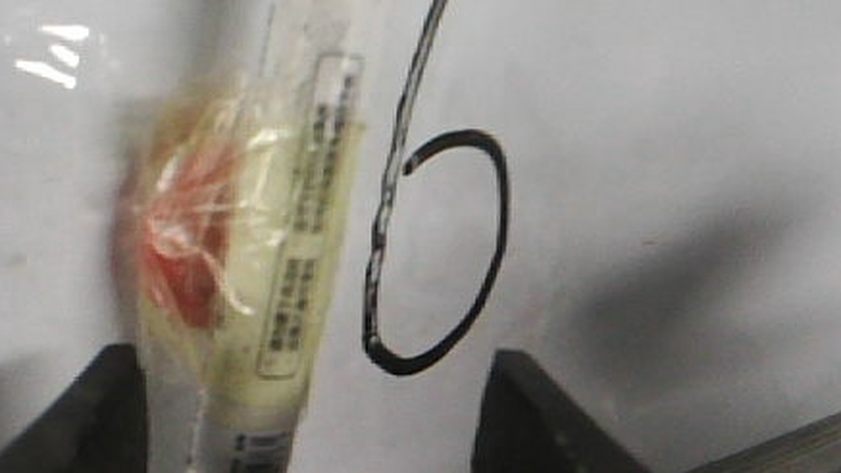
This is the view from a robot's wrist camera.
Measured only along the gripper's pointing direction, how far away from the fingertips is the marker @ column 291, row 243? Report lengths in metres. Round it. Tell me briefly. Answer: Around 0.01 m forward.
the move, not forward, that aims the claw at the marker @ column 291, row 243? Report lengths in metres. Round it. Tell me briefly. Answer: Go 0.00 m to the left and 0.02 m up.
